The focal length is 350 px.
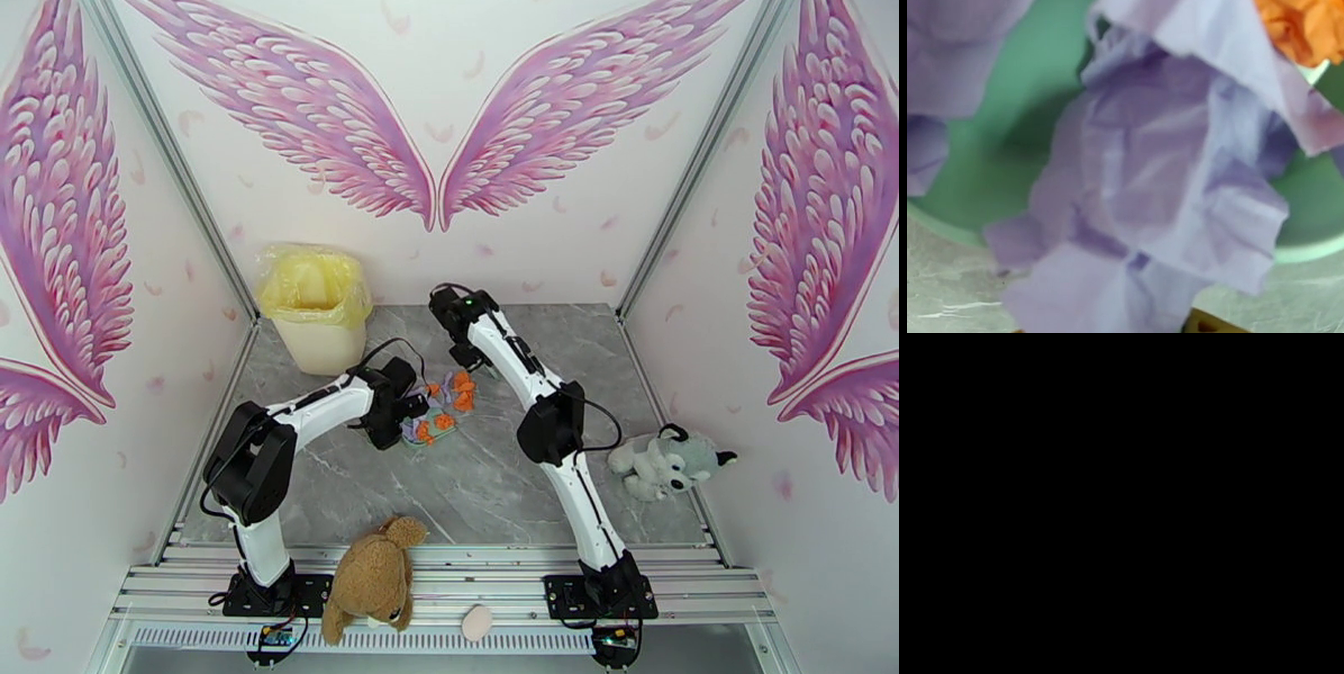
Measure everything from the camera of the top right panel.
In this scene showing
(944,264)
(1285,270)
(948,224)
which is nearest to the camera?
(948,224)

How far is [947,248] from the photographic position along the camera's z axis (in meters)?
0.146

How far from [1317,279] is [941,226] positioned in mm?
138

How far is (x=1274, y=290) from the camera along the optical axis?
131 millimetres

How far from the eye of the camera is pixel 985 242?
0.229ft

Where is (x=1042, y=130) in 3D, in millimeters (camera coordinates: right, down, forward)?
(-23, -10, 94)

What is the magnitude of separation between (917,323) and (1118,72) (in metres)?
0.220

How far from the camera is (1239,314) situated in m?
0.139

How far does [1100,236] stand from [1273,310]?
12.1 cm

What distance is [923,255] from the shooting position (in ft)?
0.502

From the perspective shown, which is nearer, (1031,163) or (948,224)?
(948,224)

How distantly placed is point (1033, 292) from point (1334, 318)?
0.154 m

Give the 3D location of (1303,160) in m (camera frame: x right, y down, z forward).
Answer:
(0.046, -0.001, 0.083)

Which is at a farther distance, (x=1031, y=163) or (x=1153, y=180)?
(x=1031, y=163)

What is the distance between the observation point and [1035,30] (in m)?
0.084

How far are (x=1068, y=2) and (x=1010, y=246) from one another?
5.9 centimetres

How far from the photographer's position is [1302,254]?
62 millimetres

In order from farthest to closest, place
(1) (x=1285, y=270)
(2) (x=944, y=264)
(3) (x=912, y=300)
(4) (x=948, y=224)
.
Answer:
(3) (x=912, y=300)
(2) (x=944, y=264)
(1) (x=1285, y=270)
(4) (x=948, y=224)

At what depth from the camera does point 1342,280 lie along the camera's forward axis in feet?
0.410

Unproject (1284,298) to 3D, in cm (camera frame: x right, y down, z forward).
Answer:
(6.8, 5.8, 13.2)

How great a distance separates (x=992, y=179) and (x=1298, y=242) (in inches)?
2.93

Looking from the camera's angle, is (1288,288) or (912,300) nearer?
(1288,288)

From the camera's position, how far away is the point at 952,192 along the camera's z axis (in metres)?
0.079
